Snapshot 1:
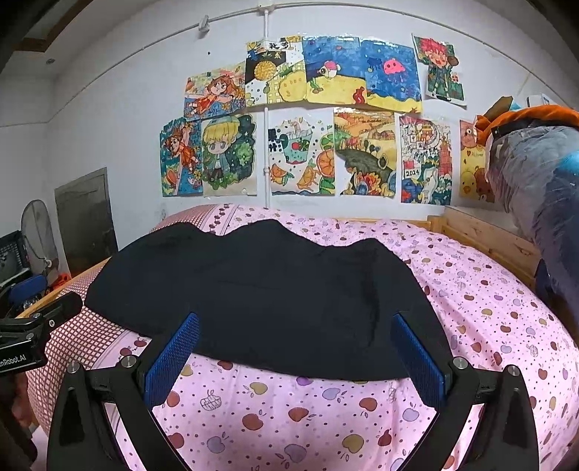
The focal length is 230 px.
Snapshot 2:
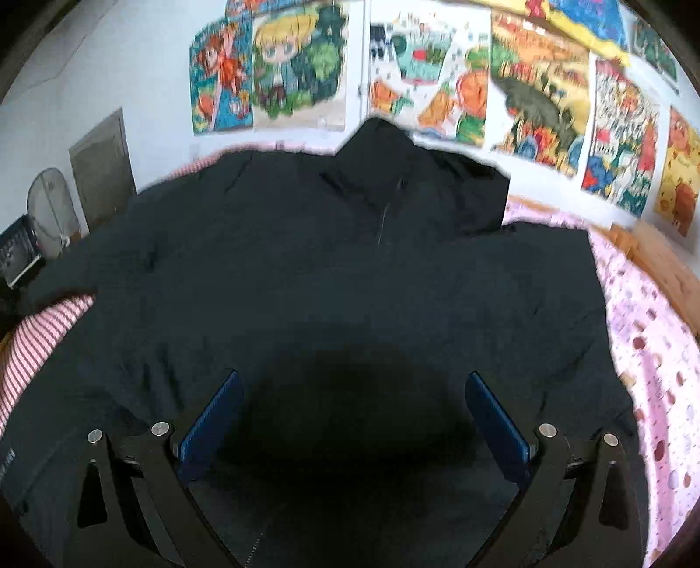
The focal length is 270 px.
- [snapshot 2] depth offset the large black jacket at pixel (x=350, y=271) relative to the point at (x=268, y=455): 11 centimetres
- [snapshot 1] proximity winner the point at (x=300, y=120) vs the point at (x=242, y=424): the point at (x=242, y=424)
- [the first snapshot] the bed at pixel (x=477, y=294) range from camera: 28 centimetres
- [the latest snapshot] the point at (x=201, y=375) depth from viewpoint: 14 centimetres
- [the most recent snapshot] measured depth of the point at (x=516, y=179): 50 centimetres
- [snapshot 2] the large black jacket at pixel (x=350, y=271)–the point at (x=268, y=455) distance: 16 centimetres
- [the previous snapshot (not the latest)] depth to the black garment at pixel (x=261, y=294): 32 centimetres
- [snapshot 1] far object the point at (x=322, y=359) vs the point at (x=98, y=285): the point at (x=98, y=285)
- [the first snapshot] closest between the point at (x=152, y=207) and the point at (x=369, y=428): the point at (x=369, y=428)
